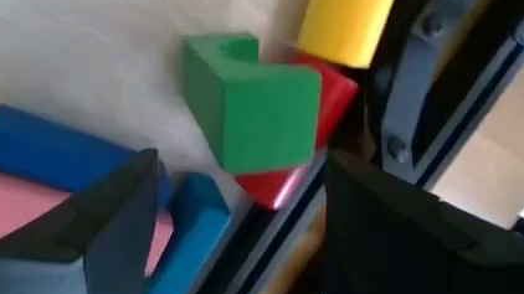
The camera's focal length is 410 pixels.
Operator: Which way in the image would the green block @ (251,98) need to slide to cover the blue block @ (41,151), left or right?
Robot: Left
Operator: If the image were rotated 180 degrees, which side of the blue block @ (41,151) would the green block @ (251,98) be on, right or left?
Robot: Left
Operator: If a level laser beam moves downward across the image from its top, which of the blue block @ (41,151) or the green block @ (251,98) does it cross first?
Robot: The green block
